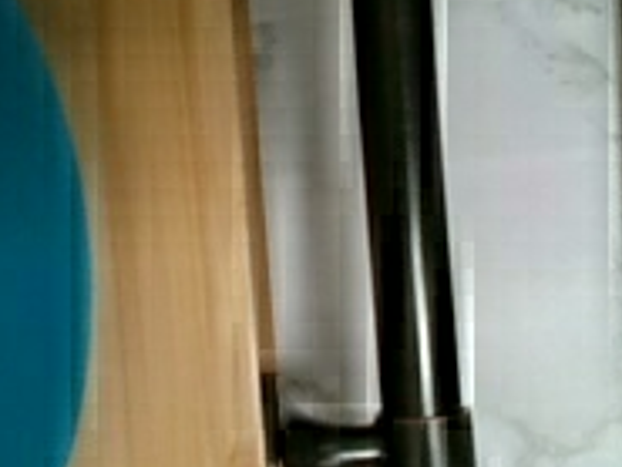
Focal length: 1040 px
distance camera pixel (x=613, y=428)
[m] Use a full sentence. Seen from the camera, pixel (x=613, y=428) lies at a depth of 0.360 m.
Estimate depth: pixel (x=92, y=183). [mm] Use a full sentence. Along the camera's viewing axis, pixel (x=92, y=183) is 227 mm out.
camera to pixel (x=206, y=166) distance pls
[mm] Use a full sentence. The distance between the lens and pixel (x=206, y=166) is 227 mm.
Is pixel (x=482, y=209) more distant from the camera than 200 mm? yes
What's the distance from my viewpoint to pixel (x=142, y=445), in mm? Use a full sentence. The z-distance from the camera to pixel (x=142, y=445) is 227 mm.
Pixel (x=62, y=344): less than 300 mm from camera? yes
